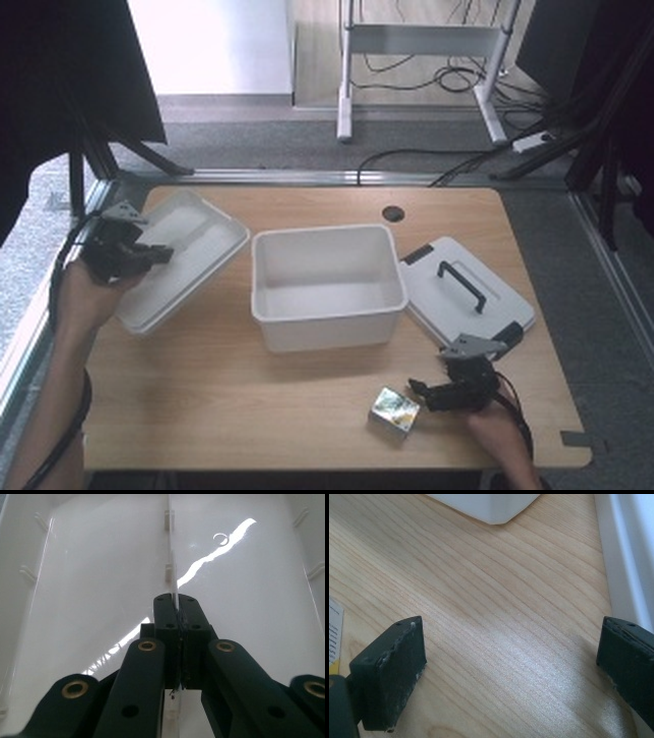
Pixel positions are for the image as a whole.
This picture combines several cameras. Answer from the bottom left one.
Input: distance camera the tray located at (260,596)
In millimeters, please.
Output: It's roughly 174 millimeters from the lens.
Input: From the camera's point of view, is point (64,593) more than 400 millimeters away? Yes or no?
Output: No
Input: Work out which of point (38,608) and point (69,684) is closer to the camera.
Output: Pretty sure it's point (69,684).
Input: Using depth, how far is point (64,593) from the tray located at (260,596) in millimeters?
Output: approx 161 millimeters
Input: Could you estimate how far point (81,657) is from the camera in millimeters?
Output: Roughly 167 millimeters.
